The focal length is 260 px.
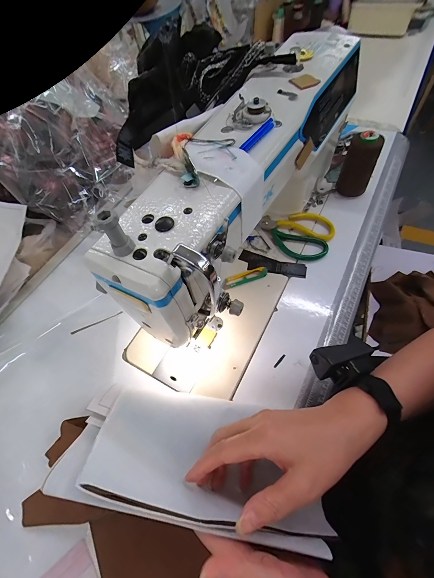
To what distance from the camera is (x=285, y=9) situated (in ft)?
2.829

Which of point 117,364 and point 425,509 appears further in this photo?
point 117,364

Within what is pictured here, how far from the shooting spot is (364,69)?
3.399 ft

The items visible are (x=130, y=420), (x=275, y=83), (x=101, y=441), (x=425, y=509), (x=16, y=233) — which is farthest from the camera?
(x=16, y=233)

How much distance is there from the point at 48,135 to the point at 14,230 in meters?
0.203

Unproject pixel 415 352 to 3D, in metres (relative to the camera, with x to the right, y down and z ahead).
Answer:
(0.244, 0.078, 0.323)

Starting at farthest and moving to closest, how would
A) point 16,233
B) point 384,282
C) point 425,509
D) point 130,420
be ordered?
point 384,282 > point 16,233 > point 130,420 > point 425,509

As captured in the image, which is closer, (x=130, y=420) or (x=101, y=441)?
(x=101, y=441)

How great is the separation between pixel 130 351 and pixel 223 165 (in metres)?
0.301

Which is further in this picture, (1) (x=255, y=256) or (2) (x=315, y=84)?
(1) (x=255, y=256)

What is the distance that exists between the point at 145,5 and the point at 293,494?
65.4 centimetres

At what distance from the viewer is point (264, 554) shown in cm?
21.7

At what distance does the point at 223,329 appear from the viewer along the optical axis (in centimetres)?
40.8

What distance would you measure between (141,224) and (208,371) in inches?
9.39

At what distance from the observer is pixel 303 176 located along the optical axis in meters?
0.423

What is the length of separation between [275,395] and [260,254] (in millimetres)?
242

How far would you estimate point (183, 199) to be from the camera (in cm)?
23.8

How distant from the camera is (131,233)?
0.733ft

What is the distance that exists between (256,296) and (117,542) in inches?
13.56

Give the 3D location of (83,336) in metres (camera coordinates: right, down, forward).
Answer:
(-0.227, 0.081, 0.447)

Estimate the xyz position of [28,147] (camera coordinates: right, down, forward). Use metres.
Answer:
(-0.357, -0.269, 0.499)

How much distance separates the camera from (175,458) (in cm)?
27.8

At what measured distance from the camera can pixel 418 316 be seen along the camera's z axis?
663 mm
